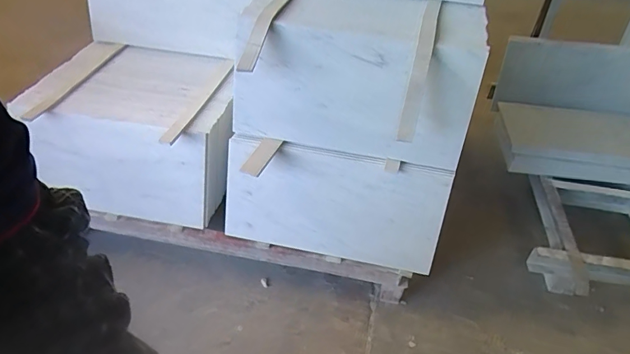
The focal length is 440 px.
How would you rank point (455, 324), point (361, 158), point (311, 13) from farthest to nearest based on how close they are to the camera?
point (455, 324) > point (361, 158) > point (311, 13)

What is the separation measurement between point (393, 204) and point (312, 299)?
41.8 cm

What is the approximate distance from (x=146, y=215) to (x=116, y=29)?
0.692m

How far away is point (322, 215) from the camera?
1.224 meters

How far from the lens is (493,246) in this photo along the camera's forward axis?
4.628 feet

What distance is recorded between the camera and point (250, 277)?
1381 millimetres

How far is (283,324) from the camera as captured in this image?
1.280m

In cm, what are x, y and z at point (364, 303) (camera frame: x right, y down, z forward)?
(14.8, 38.4, 132.1)

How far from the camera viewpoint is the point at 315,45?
3.432 feet

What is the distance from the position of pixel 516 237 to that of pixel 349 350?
2.119 feet

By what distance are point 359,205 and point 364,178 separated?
8.2 cm

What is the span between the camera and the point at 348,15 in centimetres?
95.6

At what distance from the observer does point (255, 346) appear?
48.97 inches

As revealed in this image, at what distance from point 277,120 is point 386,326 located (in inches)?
26.76

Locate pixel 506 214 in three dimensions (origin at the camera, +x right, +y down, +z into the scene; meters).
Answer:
(0.620, 0.123, 1.415)

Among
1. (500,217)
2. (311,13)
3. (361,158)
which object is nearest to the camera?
(311,13)

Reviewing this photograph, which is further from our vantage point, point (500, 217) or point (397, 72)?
point (500, 217)

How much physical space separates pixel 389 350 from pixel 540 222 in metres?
0.655

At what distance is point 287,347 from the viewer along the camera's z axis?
4.033ft

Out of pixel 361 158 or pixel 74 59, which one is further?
pixel 74 59

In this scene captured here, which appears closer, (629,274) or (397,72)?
(397,72)

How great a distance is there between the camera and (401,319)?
1303 millimetres

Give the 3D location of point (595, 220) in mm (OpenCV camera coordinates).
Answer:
(957, 150, 1491)
